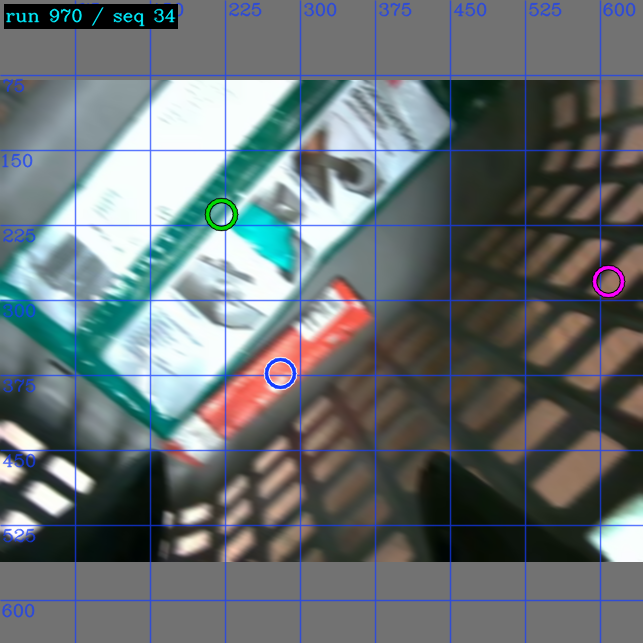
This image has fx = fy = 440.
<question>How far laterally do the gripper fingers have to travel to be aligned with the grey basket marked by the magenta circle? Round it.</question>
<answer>right 5 inches</answer>
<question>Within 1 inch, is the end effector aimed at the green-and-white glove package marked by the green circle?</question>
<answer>no</answer>
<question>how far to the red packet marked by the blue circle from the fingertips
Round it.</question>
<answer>7 inches</answer>
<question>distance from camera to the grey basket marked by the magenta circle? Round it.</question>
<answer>7 inches</answer>
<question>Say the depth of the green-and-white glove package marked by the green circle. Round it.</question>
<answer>10 inches</answer>
